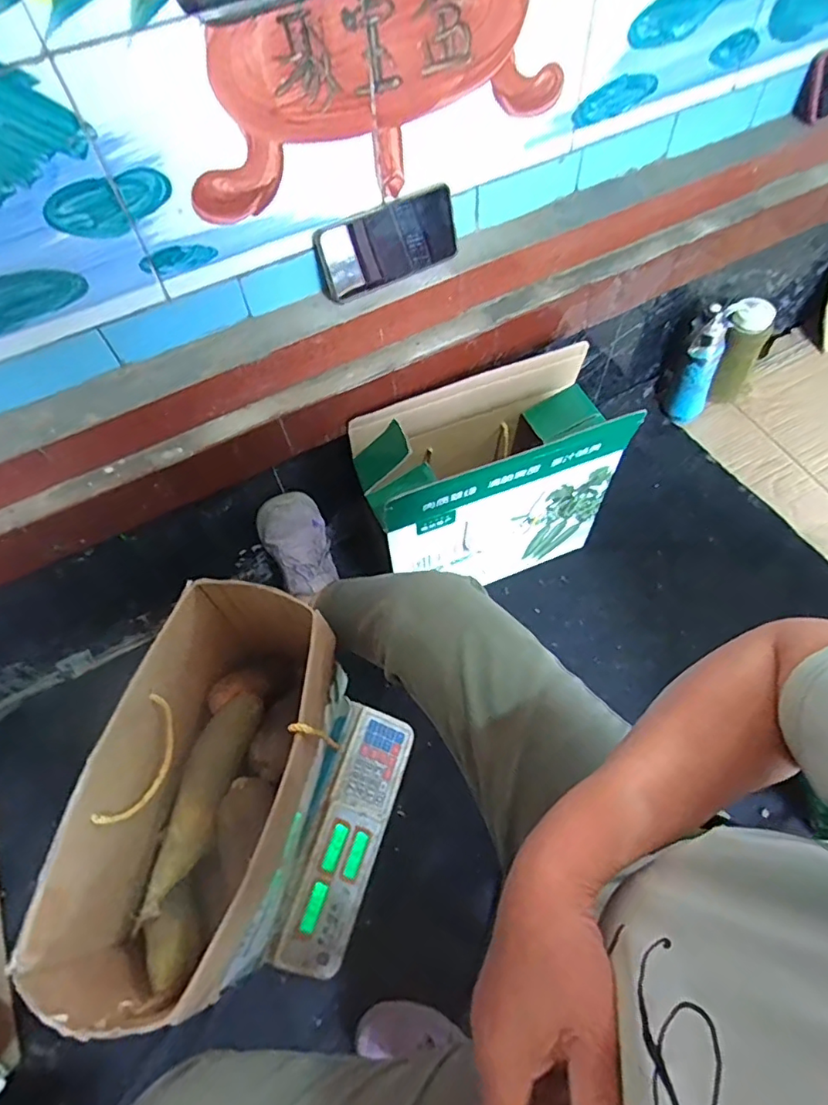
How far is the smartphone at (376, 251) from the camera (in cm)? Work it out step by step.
Opposite edges: (318, 269), (453, 217)
Actual span across the line of sight ≈ 16.2 cm
Span in the image = √((453 - 318)² + (269 - 217)²) = 145 px
Focal length ≈ 560 px
Depth = focal length · actual span / span in the image = 560 · 16.2 / 145 = 62.6 cm
